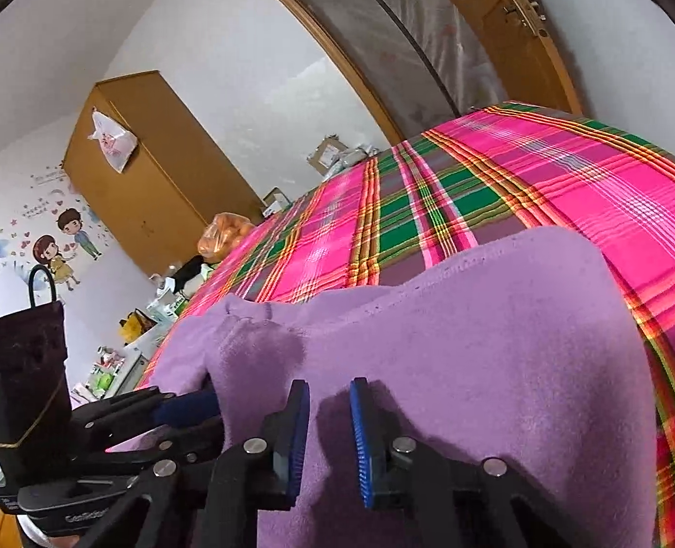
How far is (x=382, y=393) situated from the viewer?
0.11m

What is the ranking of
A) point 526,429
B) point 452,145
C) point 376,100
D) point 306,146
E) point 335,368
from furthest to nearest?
point 306,146
point 376,100
point 452,145
point 335,368
point 526,429

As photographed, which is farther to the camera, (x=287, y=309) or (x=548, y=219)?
(x=287, y=309)

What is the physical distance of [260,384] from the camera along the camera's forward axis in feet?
0.47

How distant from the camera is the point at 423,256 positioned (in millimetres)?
209

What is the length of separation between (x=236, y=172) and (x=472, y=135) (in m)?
1.80

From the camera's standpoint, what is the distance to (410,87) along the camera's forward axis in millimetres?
1584

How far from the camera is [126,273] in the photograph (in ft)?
5.71

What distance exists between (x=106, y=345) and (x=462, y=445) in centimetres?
207.1

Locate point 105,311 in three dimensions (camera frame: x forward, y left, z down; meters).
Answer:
(1.519, 1.528, 0.195)

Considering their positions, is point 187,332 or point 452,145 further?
point 452,145

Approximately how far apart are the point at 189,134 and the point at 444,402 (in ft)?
6.66

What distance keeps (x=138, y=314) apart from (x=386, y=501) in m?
1.91

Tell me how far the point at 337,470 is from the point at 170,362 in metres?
0.27

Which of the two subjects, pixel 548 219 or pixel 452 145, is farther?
pixel 452 145

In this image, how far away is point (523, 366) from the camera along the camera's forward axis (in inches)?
3.12

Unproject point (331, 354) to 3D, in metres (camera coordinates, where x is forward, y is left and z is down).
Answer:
(0.150, 0.003, 0.041)

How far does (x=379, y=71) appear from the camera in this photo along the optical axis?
1.55 meters

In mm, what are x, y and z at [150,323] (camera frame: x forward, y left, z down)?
(1569, 1161, 273)

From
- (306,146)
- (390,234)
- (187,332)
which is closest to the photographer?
(390,234)

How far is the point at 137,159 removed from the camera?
4.295ft

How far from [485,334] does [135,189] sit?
190.1 centimetres

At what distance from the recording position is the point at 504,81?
1.29 metres
